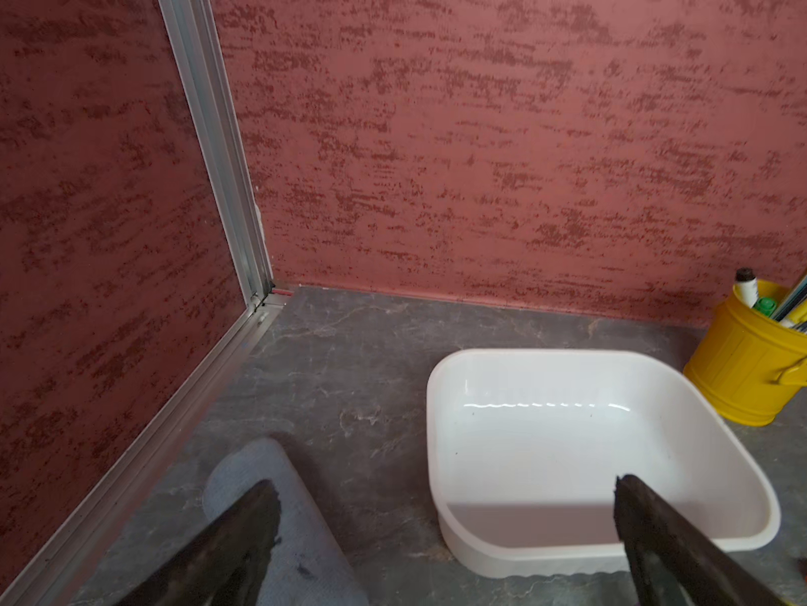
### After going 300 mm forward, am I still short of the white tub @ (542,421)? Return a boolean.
false

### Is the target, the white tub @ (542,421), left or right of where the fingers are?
right

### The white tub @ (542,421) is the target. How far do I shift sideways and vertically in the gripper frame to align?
right by 97 mm / down by 169 mm

